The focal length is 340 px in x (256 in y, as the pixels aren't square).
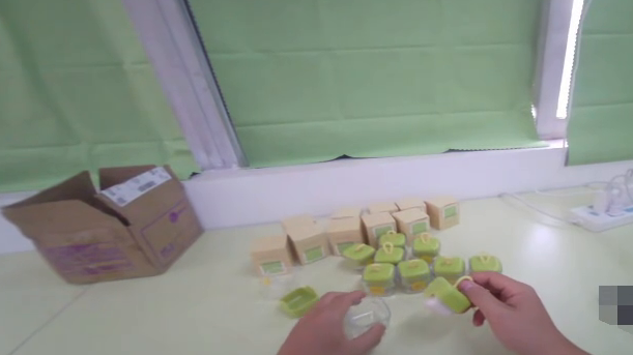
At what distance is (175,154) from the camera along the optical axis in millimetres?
890

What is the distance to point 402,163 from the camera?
74.7cm

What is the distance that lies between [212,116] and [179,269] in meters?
0.397

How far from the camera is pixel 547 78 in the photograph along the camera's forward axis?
2.202ft

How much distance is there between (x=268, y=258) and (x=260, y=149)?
0.368m

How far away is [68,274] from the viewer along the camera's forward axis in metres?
0.701

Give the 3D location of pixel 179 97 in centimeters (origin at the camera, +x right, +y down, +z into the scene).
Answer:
(-25.1, -20.5, 76.5)

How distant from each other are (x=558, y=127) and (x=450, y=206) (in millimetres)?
414

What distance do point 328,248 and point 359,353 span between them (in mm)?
260

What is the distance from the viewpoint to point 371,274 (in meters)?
0.469

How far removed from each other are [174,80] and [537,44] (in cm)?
76.1

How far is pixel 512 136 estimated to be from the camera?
74.2 centimetres

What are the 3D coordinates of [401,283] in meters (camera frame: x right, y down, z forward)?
(0.119, 0.198, 0.459)

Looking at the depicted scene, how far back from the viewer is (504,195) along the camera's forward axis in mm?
708

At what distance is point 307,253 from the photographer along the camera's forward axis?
1.953 ft

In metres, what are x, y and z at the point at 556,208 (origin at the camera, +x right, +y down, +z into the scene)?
(0.478, 0.083, 0.580)

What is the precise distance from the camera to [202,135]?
80.1cm
